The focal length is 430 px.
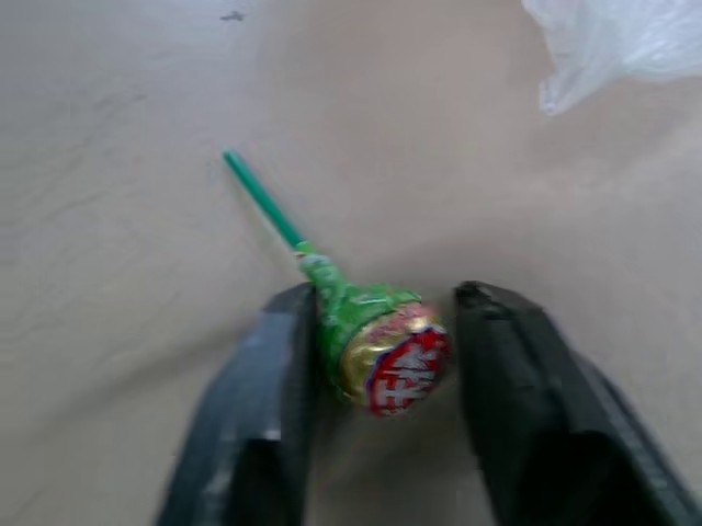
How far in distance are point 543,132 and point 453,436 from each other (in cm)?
8.6

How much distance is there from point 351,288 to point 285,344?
0.026 meters

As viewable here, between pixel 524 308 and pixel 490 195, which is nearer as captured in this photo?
pixel 524 308

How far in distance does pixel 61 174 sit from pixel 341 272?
0.080 metres

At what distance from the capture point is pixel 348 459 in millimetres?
89

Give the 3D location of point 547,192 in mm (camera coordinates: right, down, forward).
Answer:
(55, -19, 116)

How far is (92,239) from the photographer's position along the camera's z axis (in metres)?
0.106

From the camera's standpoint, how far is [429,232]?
0.111 meters

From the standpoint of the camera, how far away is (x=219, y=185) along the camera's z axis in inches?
4.49

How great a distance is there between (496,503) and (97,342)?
0.088m

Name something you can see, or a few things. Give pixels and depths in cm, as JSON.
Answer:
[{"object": "green lollipop", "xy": [378, 351], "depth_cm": 8.0}]

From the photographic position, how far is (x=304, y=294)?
88mm

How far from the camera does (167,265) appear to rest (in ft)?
0.341

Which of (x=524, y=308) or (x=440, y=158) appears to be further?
(x=440, y=158)

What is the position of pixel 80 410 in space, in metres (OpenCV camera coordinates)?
(-0.055, 0.031, 0.088)

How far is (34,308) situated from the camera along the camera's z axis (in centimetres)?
9.8

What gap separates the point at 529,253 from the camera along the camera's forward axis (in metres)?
0.110
